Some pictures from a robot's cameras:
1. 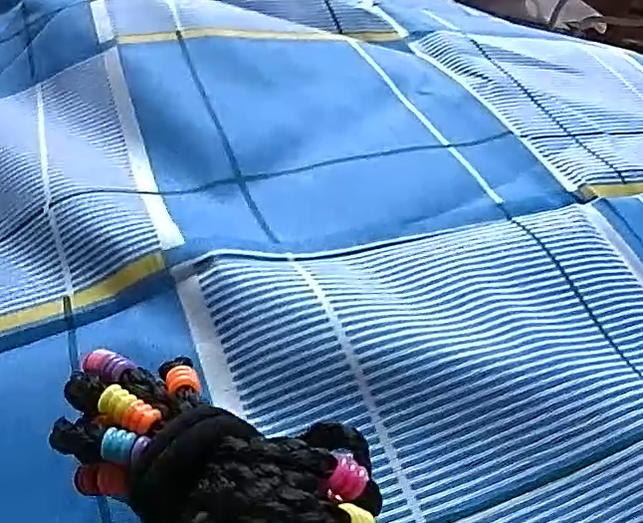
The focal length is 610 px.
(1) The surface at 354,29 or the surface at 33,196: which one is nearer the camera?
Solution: surface at 33,196
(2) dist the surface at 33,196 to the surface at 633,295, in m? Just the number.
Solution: 0.238
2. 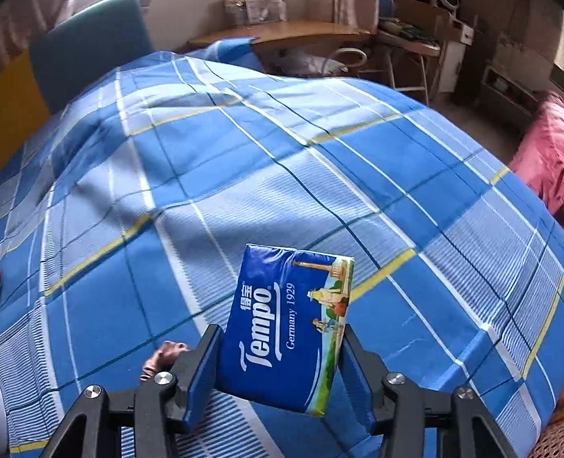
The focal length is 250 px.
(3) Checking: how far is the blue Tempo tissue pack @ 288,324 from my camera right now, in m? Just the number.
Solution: 0.098
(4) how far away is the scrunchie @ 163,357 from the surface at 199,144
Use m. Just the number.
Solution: 0.239
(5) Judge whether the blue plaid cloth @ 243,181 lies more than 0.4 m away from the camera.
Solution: no
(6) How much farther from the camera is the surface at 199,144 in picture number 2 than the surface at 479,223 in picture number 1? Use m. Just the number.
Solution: 0.046
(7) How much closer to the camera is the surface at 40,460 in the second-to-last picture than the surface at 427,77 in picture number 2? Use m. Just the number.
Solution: 1.120
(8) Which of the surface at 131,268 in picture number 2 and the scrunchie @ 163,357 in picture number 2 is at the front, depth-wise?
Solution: scrunchie @ 163,357 in picture number 2
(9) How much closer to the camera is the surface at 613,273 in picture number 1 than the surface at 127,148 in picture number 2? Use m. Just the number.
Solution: 0.050
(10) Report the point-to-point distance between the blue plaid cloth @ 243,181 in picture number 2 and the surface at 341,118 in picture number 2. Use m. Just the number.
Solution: 0.165
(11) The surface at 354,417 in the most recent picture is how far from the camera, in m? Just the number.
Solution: 0.117
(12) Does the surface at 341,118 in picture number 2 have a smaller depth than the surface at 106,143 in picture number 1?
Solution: no
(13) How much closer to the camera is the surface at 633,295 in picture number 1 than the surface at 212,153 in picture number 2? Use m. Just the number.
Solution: 0.055
